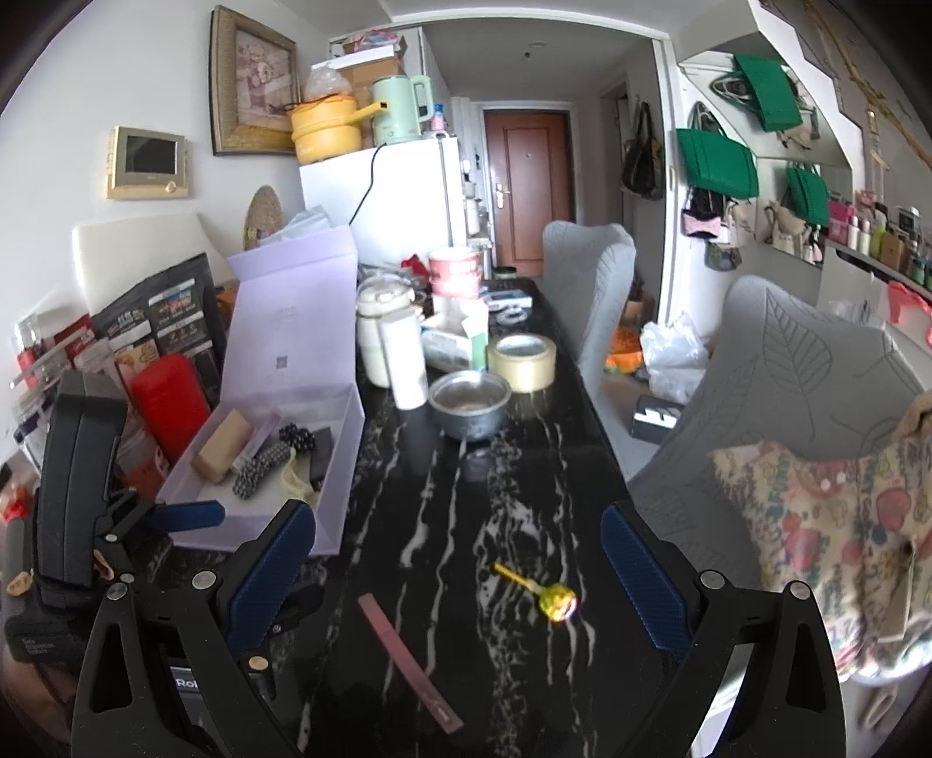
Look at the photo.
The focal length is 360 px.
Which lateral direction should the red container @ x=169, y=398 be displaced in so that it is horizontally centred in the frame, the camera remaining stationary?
right
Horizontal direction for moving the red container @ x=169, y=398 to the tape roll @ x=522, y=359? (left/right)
right
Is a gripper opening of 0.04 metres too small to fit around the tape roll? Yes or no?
Yes
